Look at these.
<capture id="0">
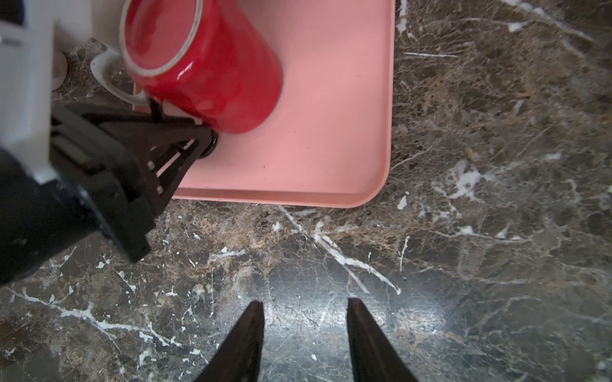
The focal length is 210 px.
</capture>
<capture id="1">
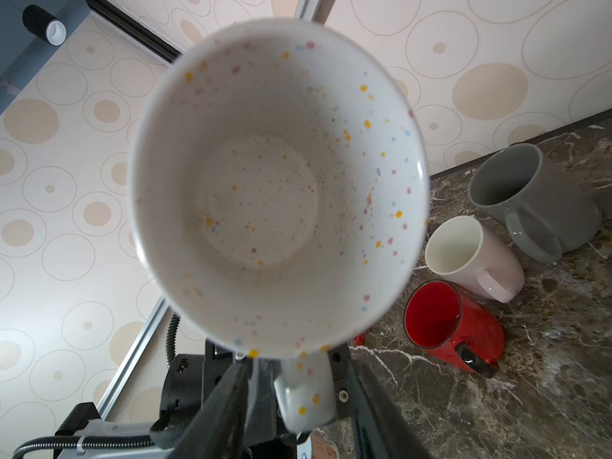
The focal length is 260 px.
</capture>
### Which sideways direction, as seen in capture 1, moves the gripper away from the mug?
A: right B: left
B

